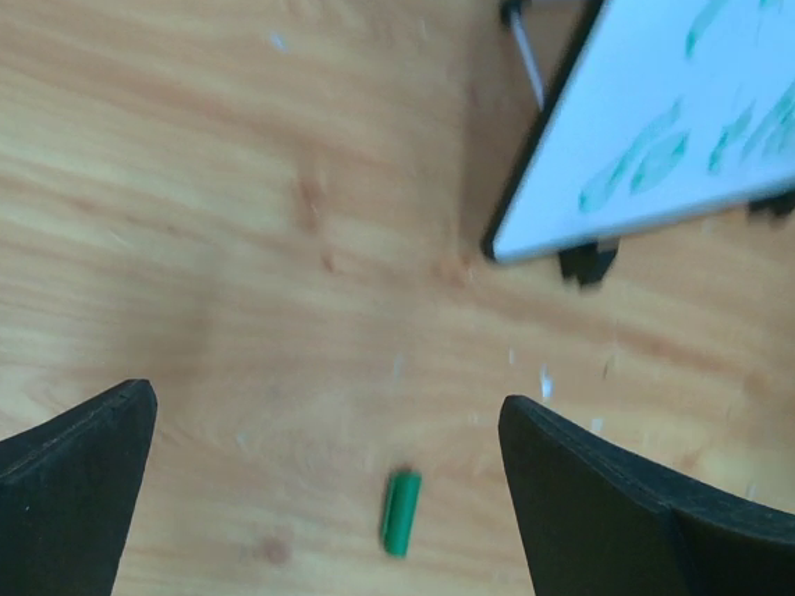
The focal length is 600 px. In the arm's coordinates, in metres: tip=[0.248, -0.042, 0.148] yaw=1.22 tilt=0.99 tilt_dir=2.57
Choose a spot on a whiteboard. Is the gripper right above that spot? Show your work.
Whiteboard: at (731, 99)
Going straight down, the gripper lands at: (232, 386)
Offset right in the picture: about 0.200 m
Offset up in the picture: about 0.131 m
Picture right, in the arm's axes = (cos(yaw), sin(yaw)) = (cos(1.22), sin(1.22)) = (0.344, 0.939)
Picture up, in the arm's axes = (-sin(yaw), cos(yaw)) = (-0.939, 0.344)
Move = offset right * picture right + offset up * picture up = 0.200 * (0.344, 0.939) + 0.131 * (-0.939, 0.344) = (-0.054, 0.233) m
Goal = tip + move = (0.248, -0.042) + (-0.054, 0.233) = (0.194, 0.191) m
Distance to move = sqrt((-0.054)^2 + 0.233^2) = 0.239 m
Lined up (within 0.02 m)? 0.239 >= 0.02, so no
